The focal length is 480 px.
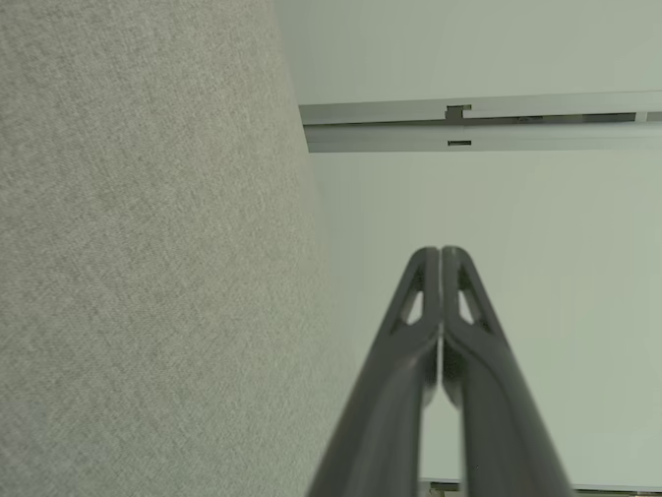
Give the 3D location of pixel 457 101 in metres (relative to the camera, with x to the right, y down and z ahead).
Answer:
(0.169, -0.197, 0.619)

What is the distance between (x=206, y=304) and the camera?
10.05 inches

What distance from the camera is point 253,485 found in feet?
0.980

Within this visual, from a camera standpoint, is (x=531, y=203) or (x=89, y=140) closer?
(x=89, y=140)

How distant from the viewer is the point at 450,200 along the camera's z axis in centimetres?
69.6

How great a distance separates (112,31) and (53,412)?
5.50 inches

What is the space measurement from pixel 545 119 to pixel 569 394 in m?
0.553

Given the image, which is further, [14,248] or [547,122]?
[547,122]

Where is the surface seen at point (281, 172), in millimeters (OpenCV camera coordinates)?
(-32, -53, 342)

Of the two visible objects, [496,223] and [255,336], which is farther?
[496,223]

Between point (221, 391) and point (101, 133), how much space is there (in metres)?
0.142

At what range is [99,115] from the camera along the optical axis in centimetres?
19.2

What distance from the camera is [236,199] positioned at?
0.282m

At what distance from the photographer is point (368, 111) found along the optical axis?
675 mm

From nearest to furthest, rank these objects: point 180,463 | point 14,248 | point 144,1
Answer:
point 14,248, point 144,1, point 180,463

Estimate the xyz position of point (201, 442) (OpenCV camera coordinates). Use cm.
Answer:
(-6.2, 9.5, 25.2)

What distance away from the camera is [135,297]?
211 millimetres

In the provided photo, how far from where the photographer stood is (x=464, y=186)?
2.216 ft

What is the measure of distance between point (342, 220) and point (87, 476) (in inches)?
24.10

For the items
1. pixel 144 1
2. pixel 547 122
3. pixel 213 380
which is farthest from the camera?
pixel 547 122

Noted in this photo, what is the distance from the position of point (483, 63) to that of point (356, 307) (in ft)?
1.584

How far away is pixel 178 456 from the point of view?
0.774 ft

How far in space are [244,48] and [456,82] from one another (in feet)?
1.272
